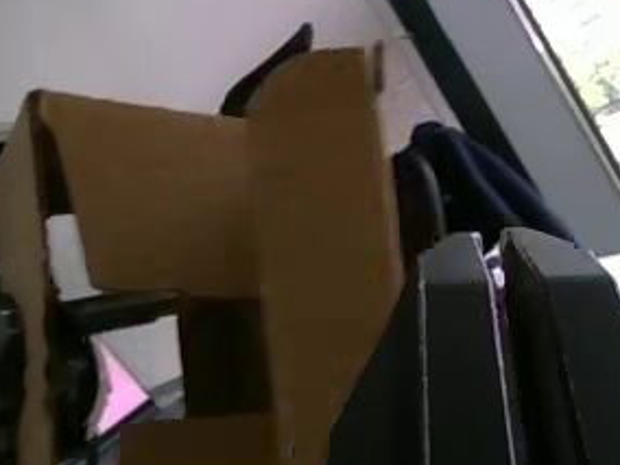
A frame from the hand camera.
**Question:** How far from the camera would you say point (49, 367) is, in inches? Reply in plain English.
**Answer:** Along the camera's viewing axis, point (49, 367) is 7.3in out.

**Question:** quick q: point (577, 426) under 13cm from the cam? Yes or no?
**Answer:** Yes

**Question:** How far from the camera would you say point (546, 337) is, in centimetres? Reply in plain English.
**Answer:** The z-distance from the camera to point (546, 337) is 7.1cm.

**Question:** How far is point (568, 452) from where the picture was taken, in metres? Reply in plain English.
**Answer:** From the viewpoint of this photo, point (568, 452) is 0.062m away.

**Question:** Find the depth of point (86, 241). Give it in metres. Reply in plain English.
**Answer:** The z-distance from the camera to point (86, 241) is 0.169m.

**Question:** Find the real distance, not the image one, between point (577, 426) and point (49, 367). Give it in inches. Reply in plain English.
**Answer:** Measured in 3D, the distance from point (577, 426) to point (49, 367) is 5.6in.

